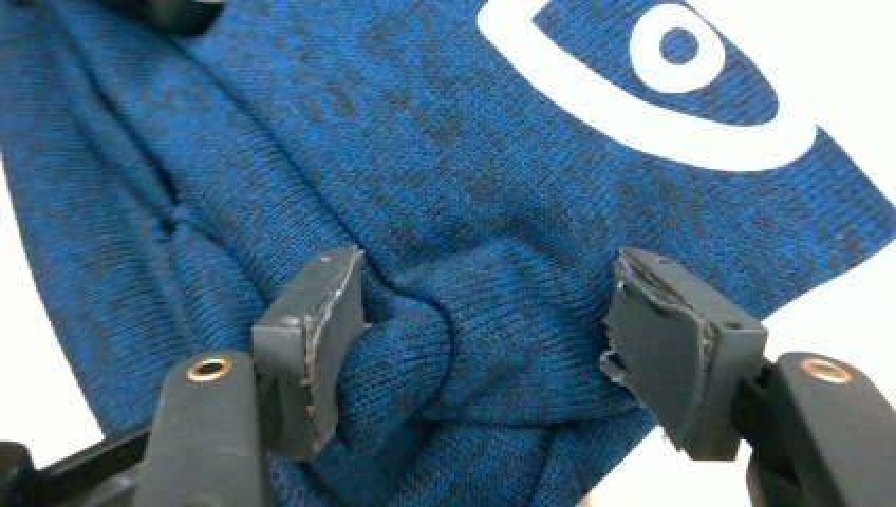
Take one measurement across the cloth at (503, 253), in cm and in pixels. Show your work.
True span ≈ 22.2 cm
Edge pixels: (28, 253), (871, 253)
Span in the image = 871 - 28 = 843 px
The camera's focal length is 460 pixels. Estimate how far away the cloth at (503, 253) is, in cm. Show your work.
Depth = focal length · true span / span in the image = 460 · 22.2 / 843 = 12.1 cm
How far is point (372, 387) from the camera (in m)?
0.08
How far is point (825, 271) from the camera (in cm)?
10.4
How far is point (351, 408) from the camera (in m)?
0.08
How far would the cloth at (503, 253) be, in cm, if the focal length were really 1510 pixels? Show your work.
Depth = focal length · true span / span in the image = 1510 · 22.2 / 843 = 39.8 cm
